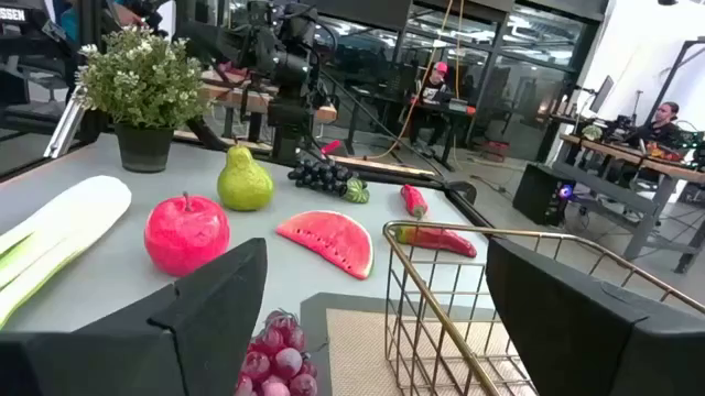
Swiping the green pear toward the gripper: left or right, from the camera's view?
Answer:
right
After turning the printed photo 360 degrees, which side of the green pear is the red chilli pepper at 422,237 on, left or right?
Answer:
right
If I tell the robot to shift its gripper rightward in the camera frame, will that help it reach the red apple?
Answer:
no
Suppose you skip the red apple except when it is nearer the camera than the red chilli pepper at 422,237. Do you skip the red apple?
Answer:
no
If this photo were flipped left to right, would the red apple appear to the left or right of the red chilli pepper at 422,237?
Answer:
right
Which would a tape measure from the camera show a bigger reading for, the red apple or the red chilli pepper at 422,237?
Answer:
the red chilli pepper
